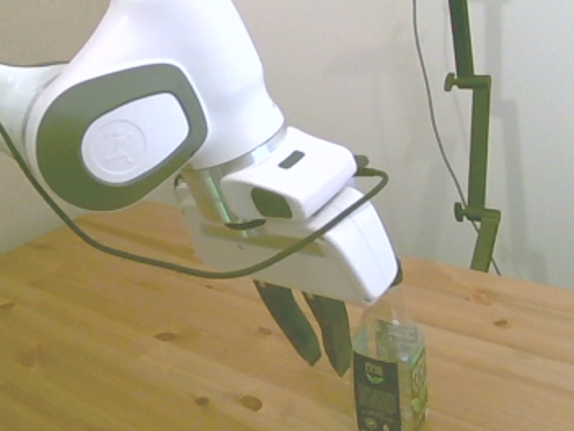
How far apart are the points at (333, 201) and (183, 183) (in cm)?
17.1
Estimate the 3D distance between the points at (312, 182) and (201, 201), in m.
0.094
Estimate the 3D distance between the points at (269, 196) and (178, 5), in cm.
13.9
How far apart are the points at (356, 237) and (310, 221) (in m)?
0.032
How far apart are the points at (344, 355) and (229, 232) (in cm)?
13.3
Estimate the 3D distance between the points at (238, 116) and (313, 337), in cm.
23.3
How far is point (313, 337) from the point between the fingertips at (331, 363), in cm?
2.6
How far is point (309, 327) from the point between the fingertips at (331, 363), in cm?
3.4
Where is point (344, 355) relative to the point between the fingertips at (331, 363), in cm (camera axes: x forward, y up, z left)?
-3.3, 1.9, -0.5
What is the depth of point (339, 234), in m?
0.418
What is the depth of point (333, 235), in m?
0.417
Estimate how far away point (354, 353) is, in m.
0.523
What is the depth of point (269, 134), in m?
0.449
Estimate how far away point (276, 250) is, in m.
0.484
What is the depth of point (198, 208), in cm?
53.7
